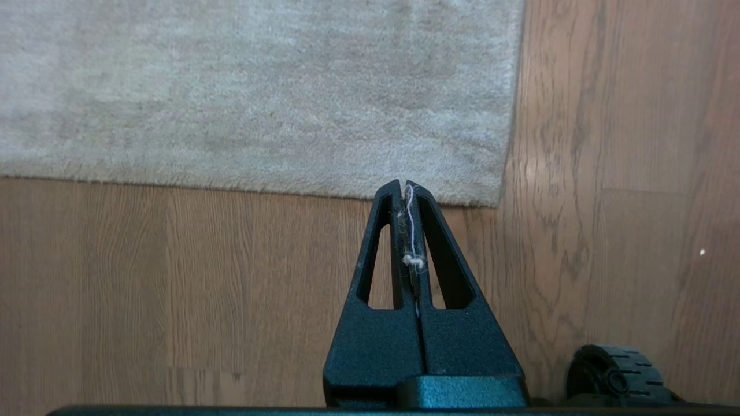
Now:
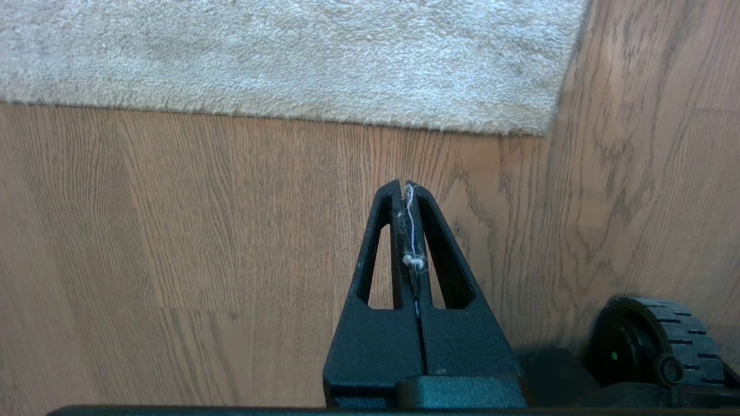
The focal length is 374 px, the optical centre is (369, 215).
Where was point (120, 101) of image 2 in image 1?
[175, 181]
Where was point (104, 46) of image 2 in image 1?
[173, 142]
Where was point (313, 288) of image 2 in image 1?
[312, 344]
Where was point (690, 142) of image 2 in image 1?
[606, 212]
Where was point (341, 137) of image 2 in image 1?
[342, 209]
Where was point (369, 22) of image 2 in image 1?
[364, 128]
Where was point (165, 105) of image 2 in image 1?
[209, 184]
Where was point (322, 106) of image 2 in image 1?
[329, 184]
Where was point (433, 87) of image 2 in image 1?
[411, 170]
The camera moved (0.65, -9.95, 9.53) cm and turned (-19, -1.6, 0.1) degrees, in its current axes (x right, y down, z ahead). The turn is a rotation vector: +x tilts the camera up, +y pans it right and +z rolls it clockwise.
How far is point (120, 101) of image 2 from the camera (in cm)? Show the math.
In image 1: (175, 181)
Lens distortion: small
Corrected for the turn = (175, 181) rotated by (19, 1.6, -0.1) degrees = (171, 49)
Parallax in y = 49 − 101 = -52 px
Pixels from centre = 49 − 215 = -166 px
Depth = (focal length × move down − pixels from centre × move ahead) / parallax = (374 × (-9.95) − (-166) × 9.53) / (-52) = (-3721.3 − (-1581.98)) / (-52) = -2139.32 / (-52) = 41.1 cm
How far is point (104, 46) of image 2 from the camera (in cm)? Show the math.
In image 1: (173, 142)
Lens distortion: small
Corrected for the turn = (173, 142) rotated by (19, 1.6, -0.1) degrees = (161, 1)
Parallax in x = 161 − 104 = 57 px
Pixels from centre = 161 − 369 = -208 px
Depth = (focal length × move right − pixels from centre × move ahead) / parallax = (374 × 0.65 − (-208) × 9.53) / 57 = (243.1 − (-1982.24)) / 57 = 2225.34 / 57 = 39.0 cm
